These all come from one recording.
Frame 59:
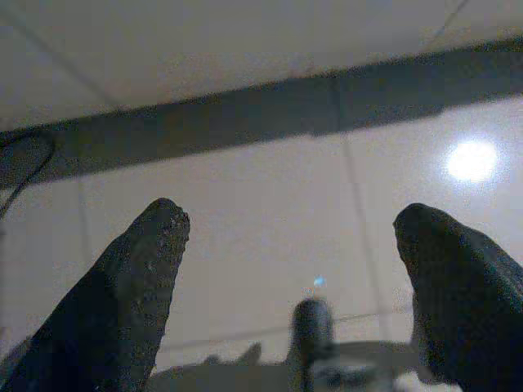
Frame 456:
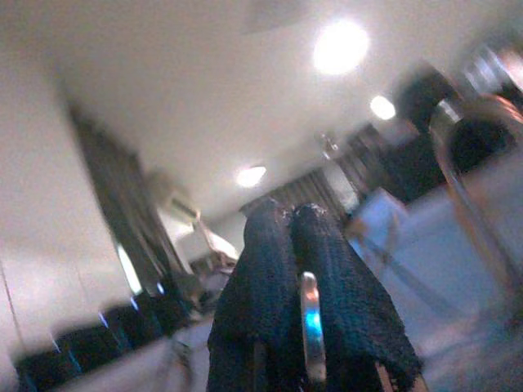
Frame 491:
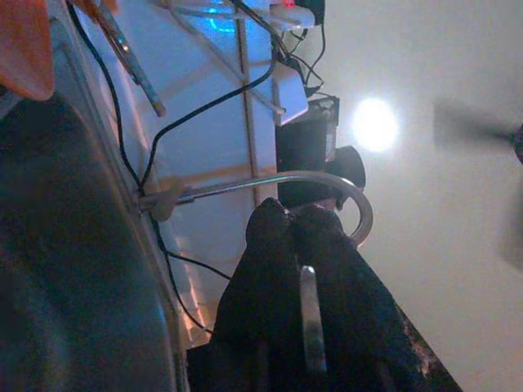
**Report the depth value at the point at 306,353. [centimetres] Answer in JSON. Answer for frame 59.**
{"value_cm": 62.8}

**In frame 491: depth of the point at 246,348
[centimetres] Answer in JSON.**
{"value_cm": 6.4}

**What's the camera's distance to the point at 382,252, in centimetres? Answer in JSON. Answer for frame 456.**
{"value_cm": 53.8}

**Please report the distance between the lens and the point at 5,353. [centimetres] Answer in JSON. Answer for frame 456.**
{"value_cm": 66.4}

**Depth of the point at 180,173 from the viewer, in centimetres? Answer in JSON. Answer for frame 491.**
{"value_cm": 52.6}

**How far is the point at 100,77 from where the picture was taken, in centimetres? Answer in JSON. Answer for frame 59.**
{"value_cm": 48.2}

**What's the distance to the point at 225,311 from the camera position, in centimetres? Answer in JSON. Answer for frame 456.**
{"value_cm": 6.5}

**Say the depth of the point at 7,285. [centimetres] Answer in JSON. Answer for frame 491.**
{"value_cm": 39.3}

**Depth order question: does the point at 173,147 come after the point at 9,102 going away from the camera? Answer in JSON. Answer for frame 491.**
{"value": true}

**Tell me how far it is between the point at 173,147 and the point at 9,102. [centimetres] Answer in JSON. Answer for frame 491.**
{"value_cm": 30.8}

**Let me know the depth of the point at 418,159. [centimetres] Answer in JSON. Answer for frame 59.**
{"value_cm": 66.5}

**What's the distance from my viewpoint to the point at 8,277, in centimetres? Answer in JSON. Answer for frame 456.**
{"value_cm": 75.3}

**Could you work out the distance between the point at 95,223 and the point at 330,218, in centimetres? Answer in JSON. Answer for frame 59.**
{"value_cm": 48.1}

